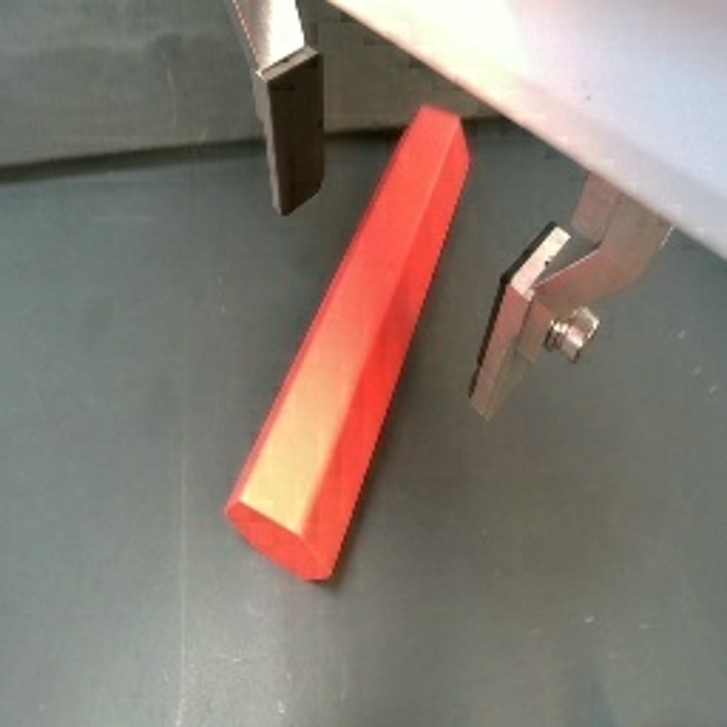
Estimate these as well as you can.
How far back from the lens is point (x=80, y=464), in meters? ~0.146 m
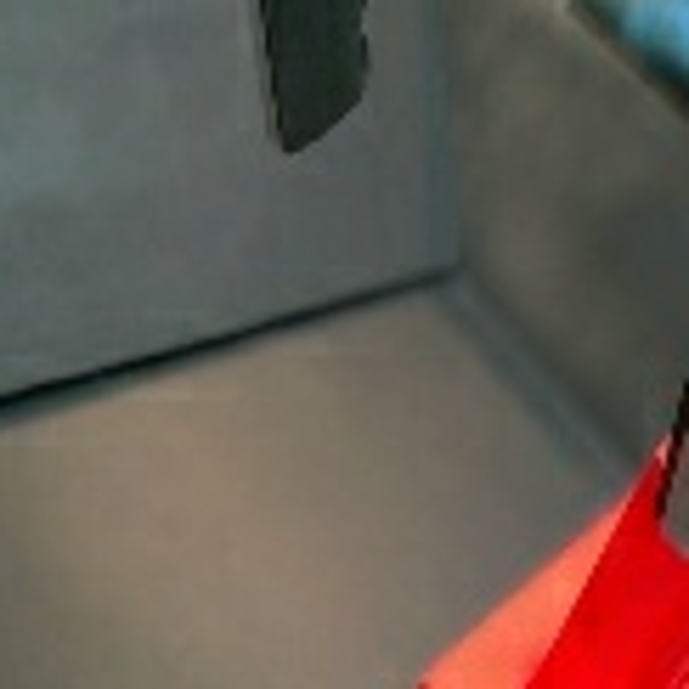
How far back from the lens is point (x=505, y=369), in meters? ~0.569 m
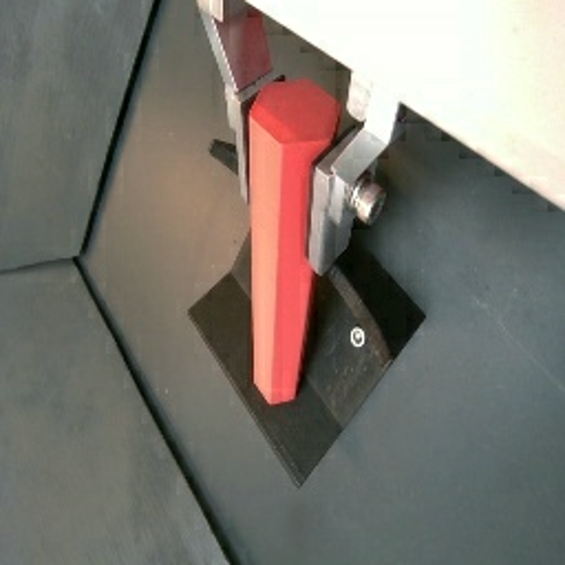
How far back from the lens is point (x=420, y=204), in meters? ~0.197 m
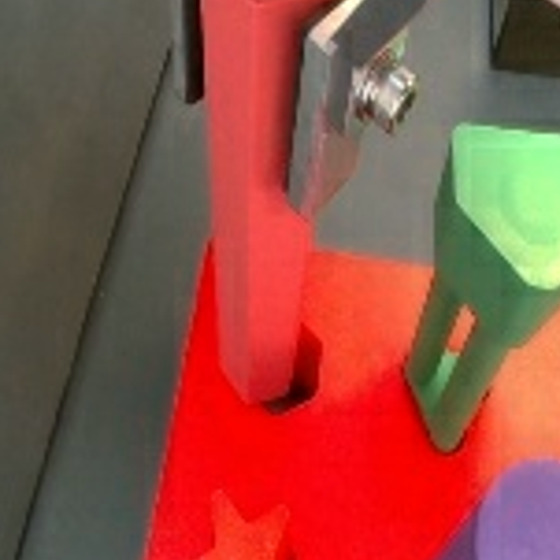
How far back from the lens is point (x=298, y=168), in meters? ~0.138 m
